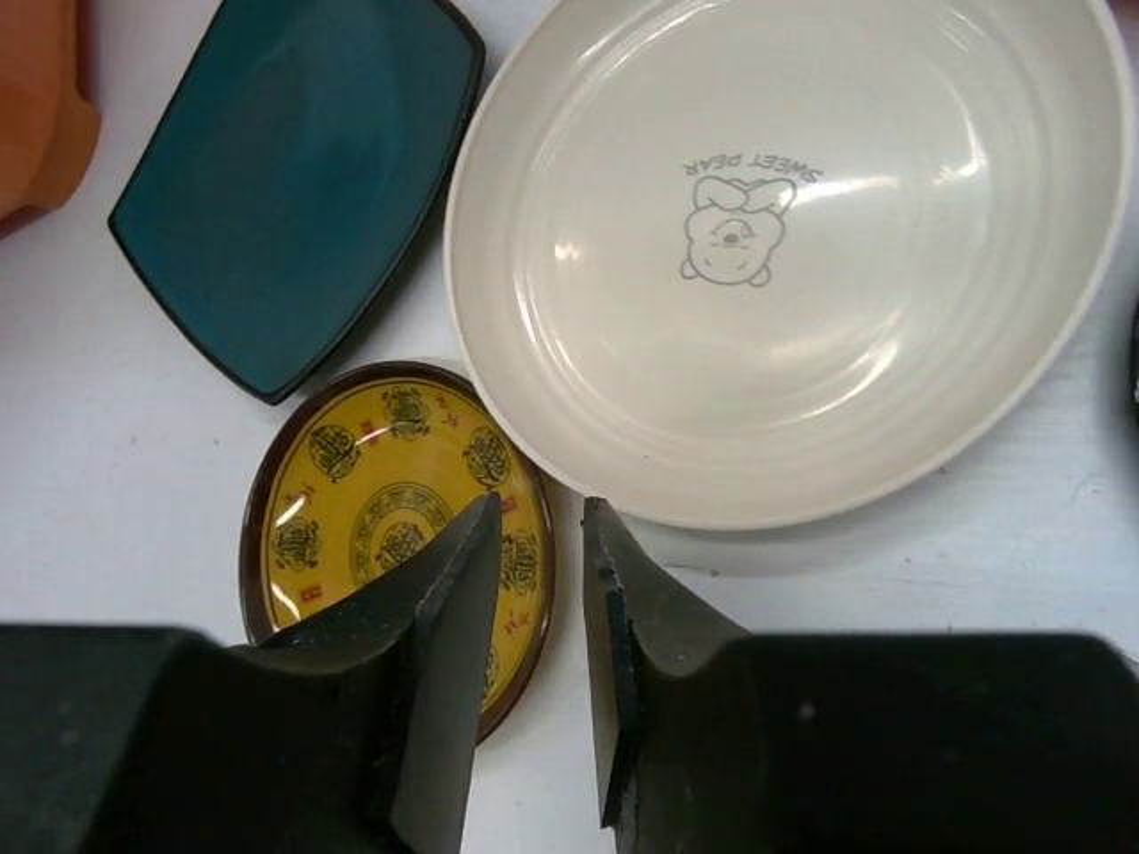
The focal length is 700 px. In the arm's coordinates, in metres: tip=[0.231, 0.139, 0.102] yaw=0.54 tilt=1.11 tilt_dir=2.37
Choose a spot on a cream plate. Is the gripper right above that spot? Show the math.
Cream plate: at (783, 249)
Going straight down, the gripper lands at: (658, 525)
Gap right in the image ≈ 0.038 m
Gap up in the image ≈ 0.085 m
Image right, in the arm's axes = (cos(yaw), sin(yaw)) = (cos(0.54), sin(0.54)) = (0.858, 0.514)
Image up, in the arm's axes = (-sin(yaw), cos(yaw)) = (-0.514, 0.858)
Move = gap right × image right + gap up × image up = 0.038 × (0.858, 0.514) + 0.085 × (-0.514, 0.858) = (-0.011, 0.092) m
New position = tip + move = (0.231, 0.139) + (-0.011, 0.092) = (0.220, 0.231) m
Distance to move = √((-0.011)² + 0.092²) = 0.093 m
Lined up (within 0.02 m)? 0.093 ≥ 0.02, so no
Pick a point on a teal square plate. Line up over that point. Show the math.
Teal square plate: at (294, 178)
Going straight down, the gripper lands at: (658, 525)
Gap right in the image ≈ -0.167 m
Gap up in the image ≈ 0.154 m
Image right, in the arm's axes = (cos(yaw), sin(yaw)) = (cos(0.54), sin(0.54)) = (0.858, 0.514)
Image up, in the arm's axes = (-sin(yaw), cos(yaw)) = (-0.514, 0.858)
Move = gap right × image right + gap up × image up = -0.167 × (0.858, 0.514) + 0.154 × (-0.514, 0.858) = (-0.222, 0.046) m
New position = tip + move = (0.231, 0.139) + (-0.222, 0.046) = (0.009, 0.185) m
Distance to move = √((-0.222)² + 0.046²) = 0.227 m
Lined up before the move (within 0.02 m)? 0.227 ≥ 0.02, so no
